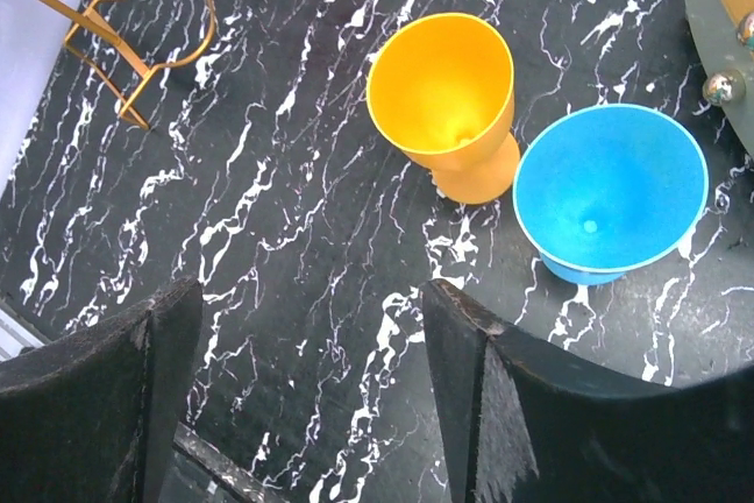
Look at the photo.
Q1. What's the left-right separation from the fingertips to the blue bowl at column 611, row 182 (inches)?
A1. Right: 7.1 inches.

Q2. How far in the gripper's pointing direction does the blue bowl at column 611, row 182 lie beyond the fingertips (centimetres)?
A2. ~13.6 centimetres.

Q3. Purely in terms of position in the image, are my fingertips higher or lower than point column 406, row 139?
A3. Lower.

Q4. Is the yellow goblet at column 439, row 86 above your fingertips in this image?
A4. Yes.

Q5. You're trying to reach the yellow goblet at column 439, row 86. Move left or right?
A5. Right.

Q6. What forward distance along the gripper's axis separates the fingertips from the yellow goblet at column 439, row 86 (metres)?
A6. ~0.215 metres.

